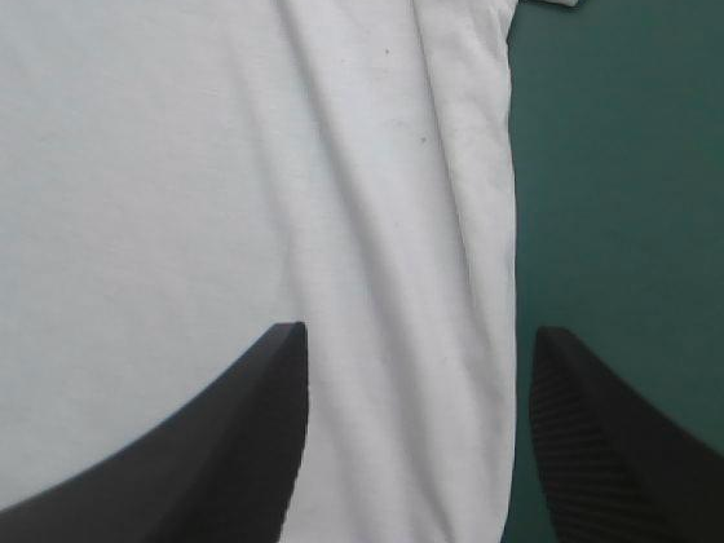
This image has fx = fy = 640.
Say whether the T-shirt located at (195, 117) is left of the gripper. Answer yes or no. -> Yes
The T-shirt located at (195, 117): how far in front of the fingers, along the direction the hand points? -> 24.7 centimeters
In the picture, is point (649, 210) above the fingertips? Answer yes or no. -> Yes
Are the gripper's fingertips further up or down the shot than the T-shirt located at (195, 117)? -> Down
